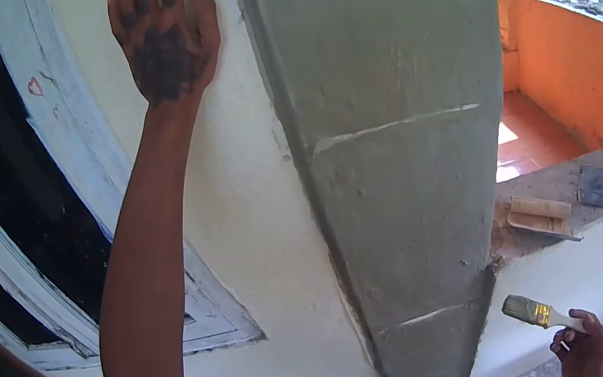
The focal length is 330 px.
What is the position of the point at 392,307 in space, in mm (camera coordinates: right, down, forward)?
(171, 233, 604)

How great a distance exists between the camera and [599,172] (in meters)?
0.557

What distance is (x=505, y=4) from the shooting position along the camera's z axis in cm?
256.6

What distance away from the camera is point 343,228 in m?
0.462

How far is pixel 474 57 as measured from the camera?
1.076ft

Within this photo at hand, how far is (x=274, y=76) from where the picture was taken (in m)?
0.342

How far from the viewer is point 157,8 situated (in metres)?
0.256

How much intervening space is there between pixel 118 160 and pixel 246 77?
20.3cm

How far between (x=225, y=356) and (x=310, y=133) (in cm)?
59.3

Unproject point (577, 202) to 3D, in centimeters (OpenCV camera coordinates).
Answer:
(61.9, 2.4, 56.4)

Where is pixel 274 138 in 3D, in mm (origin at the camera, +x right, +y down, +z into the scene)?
(-33, -59, 393)

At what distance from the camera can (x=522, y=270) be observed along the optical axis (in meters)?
0.551

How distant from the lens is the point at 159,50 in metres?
0.278

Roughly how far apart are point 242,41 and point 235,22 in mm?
22

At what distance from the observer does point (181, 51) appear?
10.97 inches
